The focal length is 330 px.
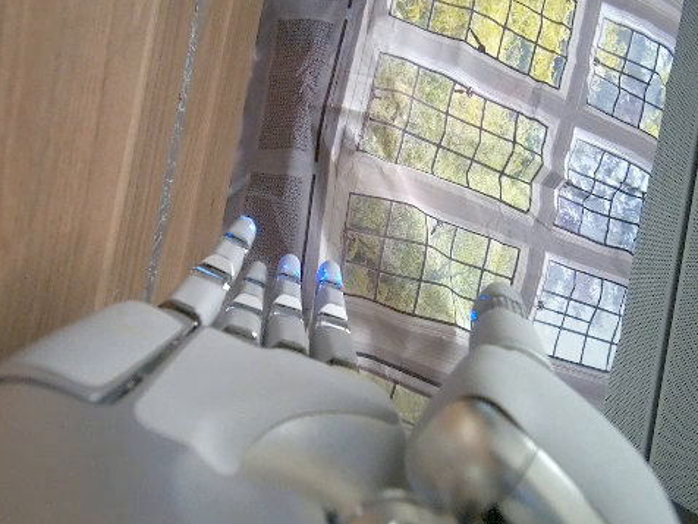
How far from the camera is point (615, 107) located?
0.692 metres

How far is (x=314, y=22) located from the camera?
1.833 ft

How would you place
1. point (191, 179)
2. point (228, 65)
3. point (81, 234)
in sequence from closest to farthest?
point (81, 234)
point (191, 179)
point (228, 65)

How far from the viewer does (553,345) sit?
66.0cm

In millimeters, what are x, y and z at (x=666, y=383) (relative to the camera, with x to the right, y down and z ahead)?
(1121, 404, 1254)

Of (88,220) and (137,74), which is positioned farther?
(137,74)

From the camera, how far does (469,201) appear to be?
23.55 inches

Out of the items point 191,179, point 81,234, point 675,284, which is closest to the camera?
point 81,234

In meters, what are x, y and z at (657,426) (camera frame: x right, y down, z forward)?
(1.090, 0.544, 1.247)

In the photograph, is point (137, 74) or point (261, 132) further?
point (261, 132)

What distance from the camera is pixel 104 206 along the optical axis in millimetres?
216

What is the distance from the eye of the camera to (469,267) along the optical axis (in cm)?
60.0

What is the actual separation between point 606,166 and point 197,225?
2.503ft

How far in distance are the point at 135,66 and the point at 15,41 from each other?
102 millimetres

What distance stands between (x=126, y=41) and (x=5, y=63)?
0.326ft

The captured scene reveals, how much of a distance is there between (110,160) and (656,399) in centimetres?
173.5

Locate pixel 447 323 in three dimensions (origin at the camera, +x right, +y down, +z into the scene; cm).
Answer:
(15.8, 9.4, 54.4)

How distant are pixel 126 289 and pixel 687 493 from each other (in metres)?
1.683

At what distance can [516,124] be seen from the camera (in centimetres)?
62.9

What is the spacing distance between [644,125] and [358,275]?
645 mm

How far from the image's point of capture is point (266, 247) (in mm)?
559

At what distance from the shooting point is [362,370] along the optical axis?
57.7cm

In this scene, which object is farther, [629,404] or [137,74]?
[629,404]
